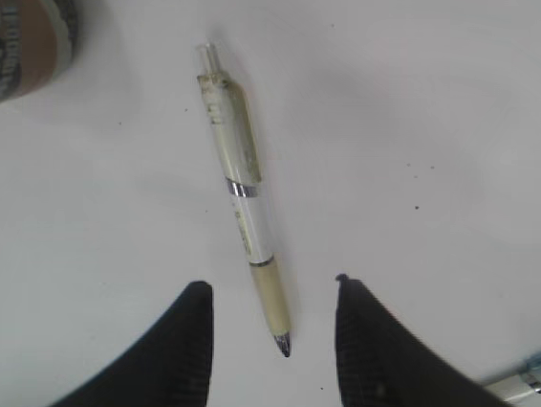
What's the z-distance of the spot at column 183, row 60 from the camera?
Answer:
Roughly 187 mm.
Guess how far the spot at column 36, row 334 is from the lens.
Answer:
Roughly 241 mm.
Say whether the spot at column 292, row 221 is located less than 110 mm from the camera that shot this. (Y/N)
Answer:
N.
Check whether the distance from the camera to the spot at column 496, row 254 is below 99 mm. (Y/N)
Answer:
N.
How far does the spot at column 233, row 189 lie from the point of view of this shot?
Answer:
Roughly 198 mm.
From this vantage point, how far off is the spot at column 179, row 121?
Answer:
Roughly 197 mm.
